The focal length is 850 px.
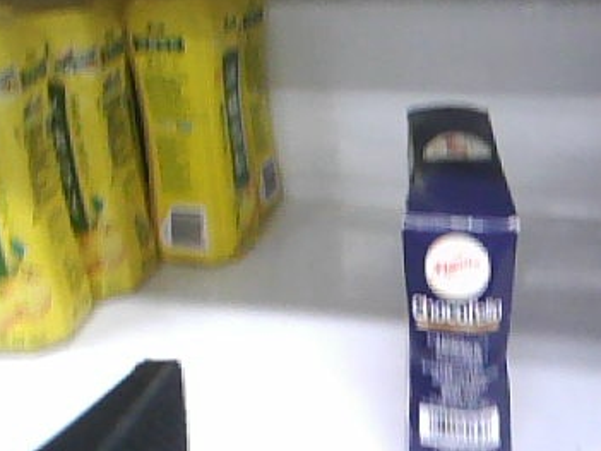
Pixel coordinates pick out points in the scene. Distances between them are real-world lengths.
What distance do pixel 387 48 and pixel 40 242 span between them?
0.268 metres

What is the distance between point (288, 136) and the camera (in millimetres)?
633

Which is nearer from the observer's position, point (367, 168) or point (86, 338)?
point (86, 338)

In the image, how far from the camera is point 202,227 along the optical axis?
0.543 metres

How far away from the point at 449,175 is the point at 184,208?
243 millimetres

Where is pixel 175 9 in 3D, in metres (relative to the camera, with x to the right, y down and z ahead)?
(-0.071, -0.124, 0.493)

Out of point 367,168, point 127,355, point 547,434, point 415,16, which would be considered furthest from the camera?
point 367,168

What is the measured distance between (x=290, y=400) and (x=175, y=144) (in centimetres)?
19.0

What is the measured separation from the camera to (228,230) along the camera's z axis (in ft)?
1.796

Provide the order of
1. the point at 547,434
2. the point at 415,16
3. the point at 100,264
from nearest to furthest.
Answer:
1. the point at 547,434
2. the point at 100,264
3. the point at 415,16

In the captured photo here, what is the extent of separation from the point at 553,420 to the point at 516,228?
0.414ft

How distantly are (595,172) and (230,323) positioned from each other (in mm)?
274

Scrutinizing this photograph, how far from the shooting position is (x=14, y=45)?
41.6cm

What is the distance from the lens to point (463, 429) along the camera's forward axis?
327 millimetres

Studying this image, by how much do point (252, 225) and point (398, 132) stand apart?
0.125 metres

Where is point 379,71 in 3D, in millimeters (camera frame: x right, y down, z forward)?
(55, -109, 591)

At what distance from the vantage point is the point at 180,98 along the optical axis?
20.15 inches

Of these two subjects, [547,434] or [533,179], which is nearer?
[547,434]

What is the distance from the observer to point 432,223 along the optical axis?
0.299 m

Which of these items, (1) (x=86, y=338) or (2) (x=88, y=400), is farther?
(1) (x=86, y=338)

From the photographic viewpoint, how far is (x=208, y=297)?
51.5 centimetres

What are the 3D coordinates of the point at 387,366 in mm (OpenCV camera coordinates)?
(45, 72, 431)

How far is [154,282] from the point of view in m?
0.539
